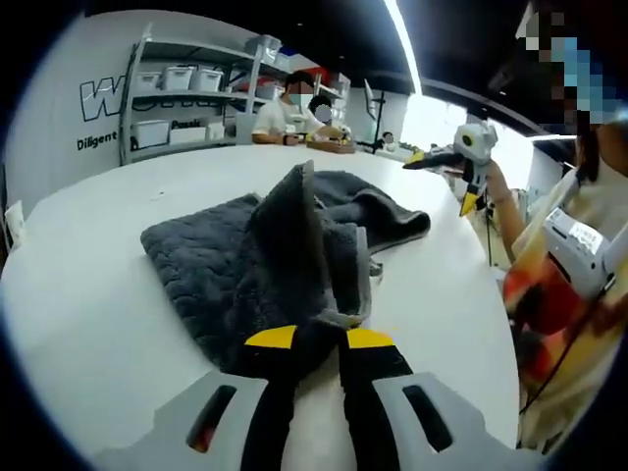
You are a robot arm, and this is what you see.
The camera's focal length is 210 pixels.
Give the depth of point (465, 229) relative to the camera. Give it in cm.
41.0 cm.
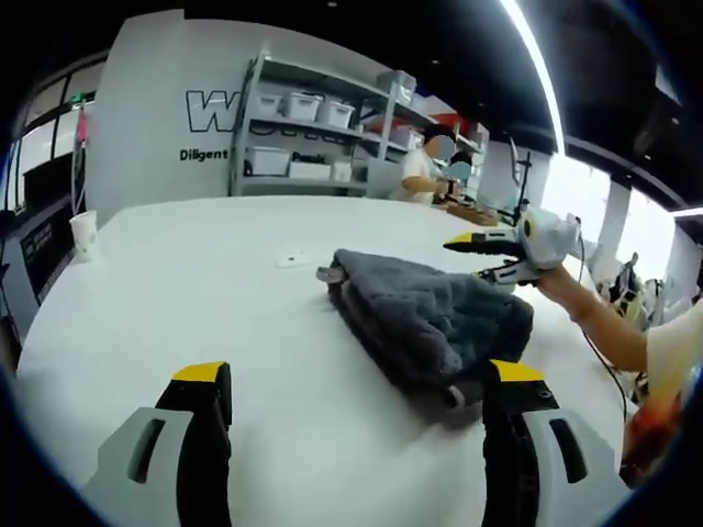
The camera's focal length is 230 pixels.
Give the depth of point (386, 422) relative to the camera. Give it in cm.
14.9 cm.
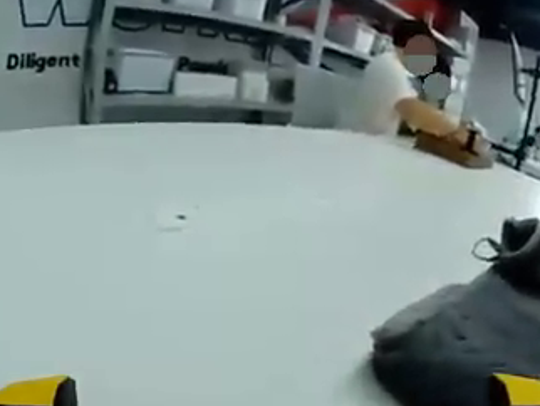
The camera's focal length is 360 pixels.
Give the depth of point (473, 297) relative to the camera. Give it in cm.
23.7 cm.
